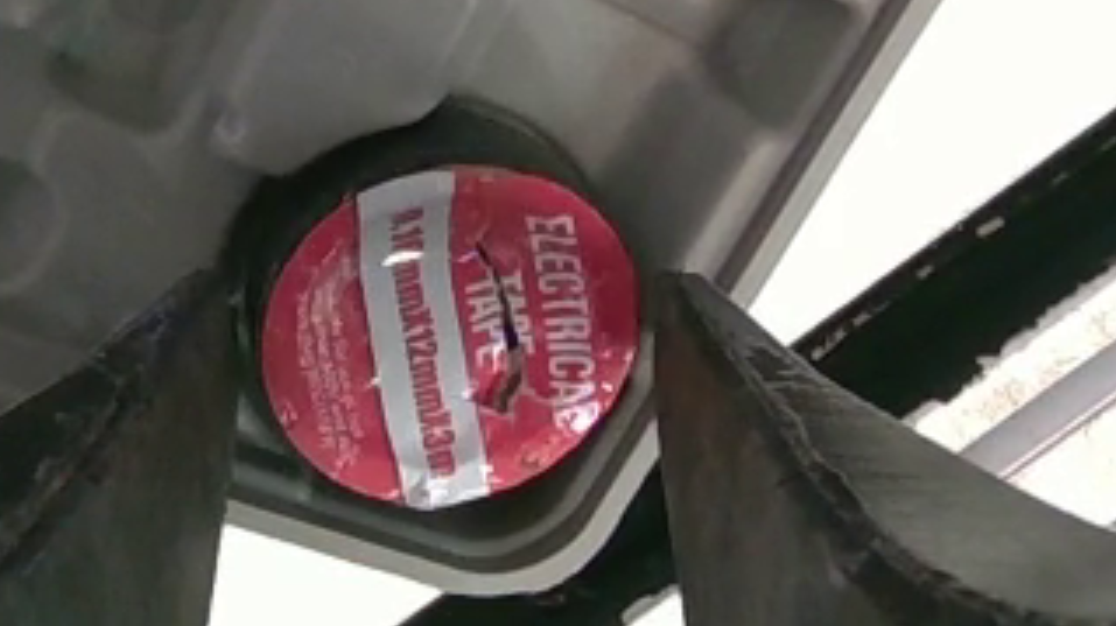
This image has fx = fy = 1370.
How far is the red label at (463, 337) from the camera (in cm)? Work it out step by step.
Physical span ≈ 4.1 cm
Edges: (264, 337), (638, 337)
Span in the image = 638 - 264 = 374 px
Depth = focal length × physical span / span in the image = 1370 × 4.1 / 374 = 15.0 cm
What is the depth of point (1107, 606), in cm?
6.2
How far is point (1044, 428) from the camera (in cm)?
19.7
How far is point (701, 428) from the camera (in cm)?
12.2
